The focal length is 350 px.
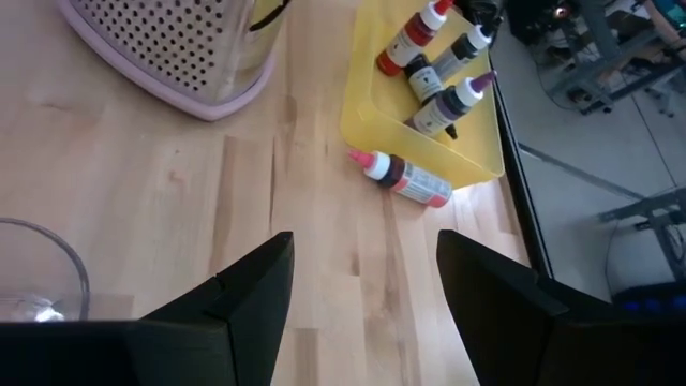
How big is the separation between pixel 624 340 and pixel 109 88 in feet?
1.051

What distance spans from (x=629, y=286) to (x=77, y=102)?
314.8 cm

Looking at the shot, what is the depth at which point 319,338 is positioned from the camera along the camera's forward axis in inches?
10.81

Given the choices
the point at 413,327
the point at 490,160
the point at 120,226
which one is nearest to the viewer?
the point at 120,226

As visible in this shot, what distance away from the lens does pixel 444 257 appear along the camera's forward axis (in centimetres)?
10.2

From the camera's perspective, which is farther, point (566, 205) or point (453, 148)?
point (566, 205)

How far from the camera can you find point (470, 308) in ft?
0.283

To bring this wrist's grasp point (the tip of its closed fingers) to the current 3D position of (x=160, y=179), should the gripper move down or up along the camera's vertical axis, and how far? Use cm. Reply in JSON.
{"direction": "up", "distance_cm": 2.6}

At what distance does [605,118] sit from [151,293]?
14.360 feet

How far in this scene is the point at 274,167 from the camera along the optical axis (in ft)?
1.029

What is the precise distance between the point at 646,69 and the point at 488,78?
3.617 m

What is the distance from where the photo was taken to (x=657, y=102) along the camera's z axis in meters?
4.791

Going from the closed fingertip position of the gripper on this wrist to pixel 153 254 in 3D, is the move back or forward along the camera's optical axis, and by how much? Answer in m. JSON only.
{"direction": "forward", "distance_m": 0.127}

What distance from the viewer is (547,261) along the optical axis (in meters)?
0.453

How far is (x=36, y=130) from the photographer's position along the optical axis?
0.229 meters

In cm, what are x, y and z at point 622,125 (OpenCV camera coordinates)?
(299.1, -68.1, 367.4)

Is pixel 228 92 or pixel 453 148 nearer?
pixel 228 92

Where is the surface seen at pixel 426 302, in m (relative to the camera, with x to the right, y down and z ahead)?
(0.084, 0.111, 0.344)

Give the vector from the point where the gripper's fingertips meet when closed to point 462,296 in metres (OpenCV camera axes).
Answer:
(0.021, 0.009, -0.019)

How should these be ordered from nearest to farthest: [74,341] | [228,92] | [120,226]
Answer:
[74,341]
[120,226]
[228,92]

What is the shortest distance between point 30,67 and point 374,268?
0.307 m

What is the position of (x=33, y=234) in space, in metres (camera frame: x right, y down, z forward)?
(-0.184, 0.026, 0.207)

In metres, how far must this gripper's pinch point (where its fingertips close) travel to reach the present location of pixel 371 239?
0.233

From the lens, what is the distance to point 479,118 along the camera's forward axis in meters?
0.439

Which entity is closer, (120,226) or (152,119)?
(120,226)

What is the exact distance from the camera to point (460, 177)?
0.382 metres

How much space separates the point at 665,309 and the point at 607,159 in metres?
1.584
